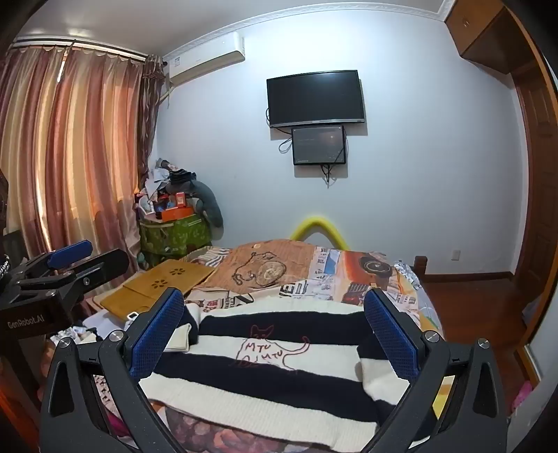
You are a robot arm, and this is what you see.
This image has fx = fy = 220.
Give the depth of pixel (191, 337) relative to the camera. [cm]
43.1 centimeters
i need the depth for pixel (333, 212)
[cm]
162.0 centimeters
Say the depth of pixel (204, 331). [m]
0.478 meters
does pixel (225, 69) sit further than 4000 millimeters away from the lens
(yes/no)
No
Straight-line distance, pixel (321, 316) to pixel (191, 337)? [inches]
12.0 inches
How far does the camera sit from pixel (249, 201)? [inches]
72.1 inches
